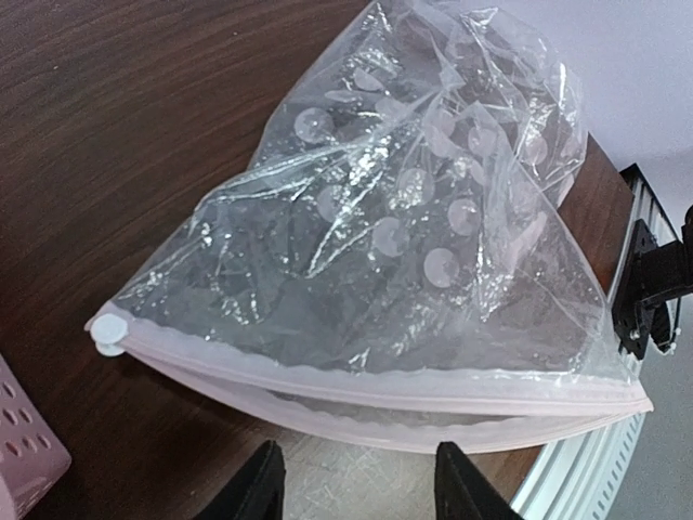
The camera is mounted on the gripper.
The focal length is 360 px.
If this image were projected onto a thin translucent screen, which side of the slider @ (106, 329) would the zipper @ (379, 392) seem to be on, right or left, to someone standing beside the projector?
Right.
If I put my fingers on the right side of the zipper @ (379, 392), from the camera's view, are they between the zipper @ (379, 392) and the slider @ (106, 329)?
No.
